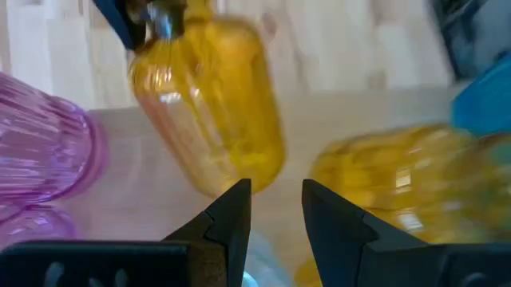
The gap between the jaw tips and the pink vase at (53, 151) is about 11.1 cm.
